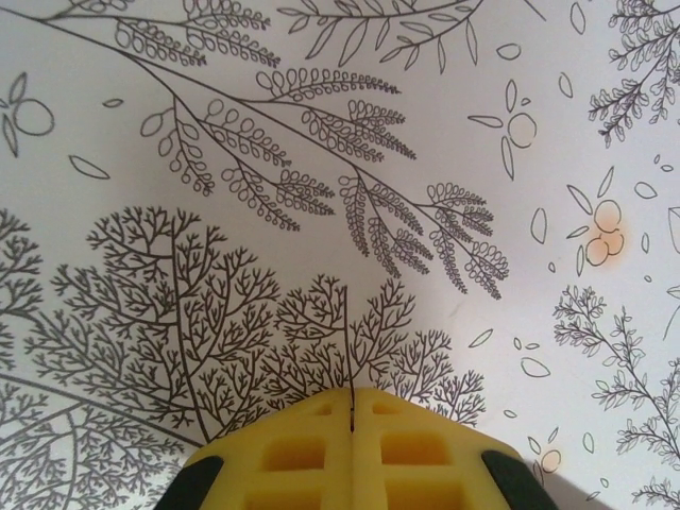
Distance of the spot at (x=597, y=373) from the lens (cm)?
Around 11.9 centimeters.

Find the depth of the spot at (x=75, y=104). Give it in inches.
The camera is 2.7 inches from the spot at (x=75, y=104).

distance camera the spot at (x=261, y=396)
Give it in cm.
Roughly 8.8 centimeters.

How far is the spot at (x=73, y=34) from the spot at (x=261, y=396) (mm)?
75 millimeters

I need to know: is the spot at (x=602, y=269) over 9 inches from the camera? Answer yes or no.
no

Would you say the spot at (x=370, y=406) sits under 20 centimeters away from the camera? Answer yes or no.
yes

